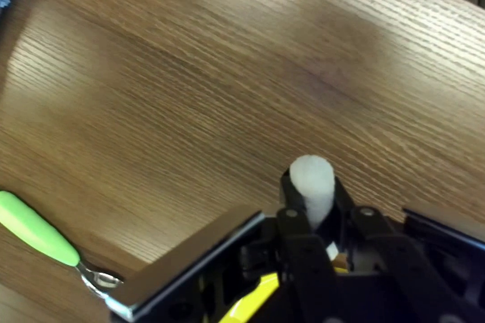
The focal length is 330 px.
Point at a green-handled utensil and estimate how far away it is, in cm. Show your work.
Pixel: (39, 233)
Edge pixels: (40, 251), (57, 230)
Size in pixels = √((57 - 40)² + (251 - 230)²) = 27 px
Real size ≈ 2.1 cm
Distance from the camera = focal length · real size / size in pixels = 330 · 2.1 / 27 = 25.7 cm
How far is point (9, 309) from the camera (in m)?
0.32
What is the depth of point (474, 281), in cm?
10.6
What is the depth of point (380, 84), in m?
0.21
